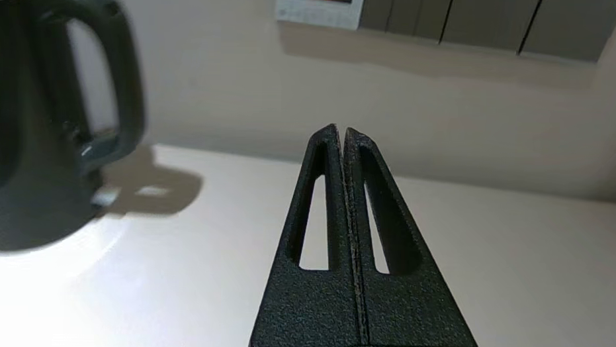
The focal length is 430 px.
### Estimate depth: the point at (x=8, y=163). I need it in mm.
About 332 millimeters.

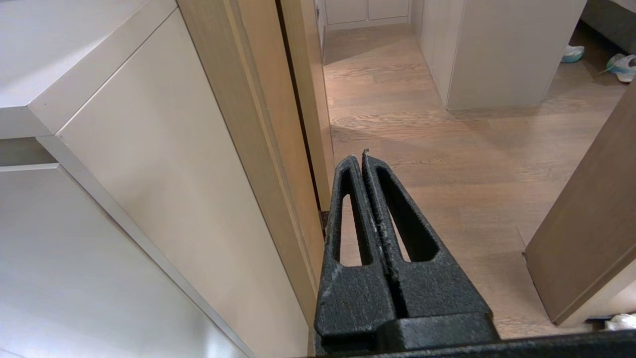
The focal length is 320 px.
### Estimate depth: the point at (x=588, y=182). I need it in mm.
About 672 millimeters.

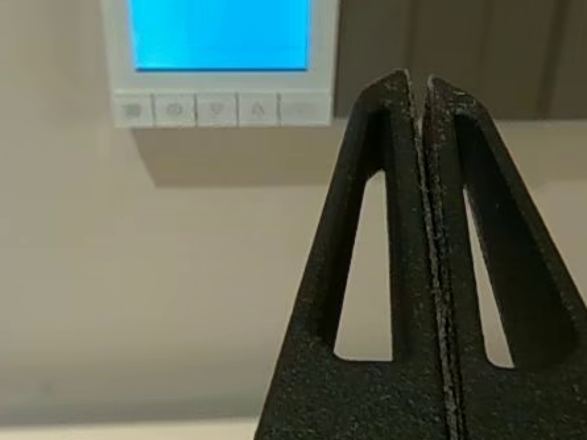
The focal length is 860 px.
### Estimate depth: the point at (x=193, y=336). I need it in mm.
About 445 millimeters.

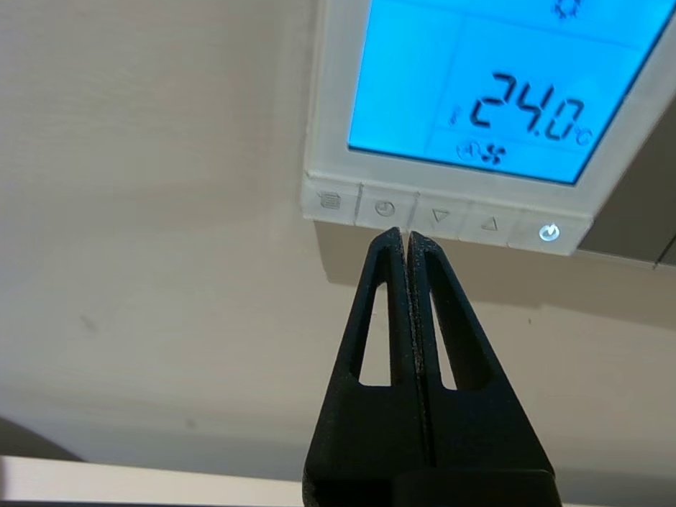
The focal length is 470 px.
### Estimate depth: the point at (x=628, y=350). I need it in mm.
About 203 millimeters.

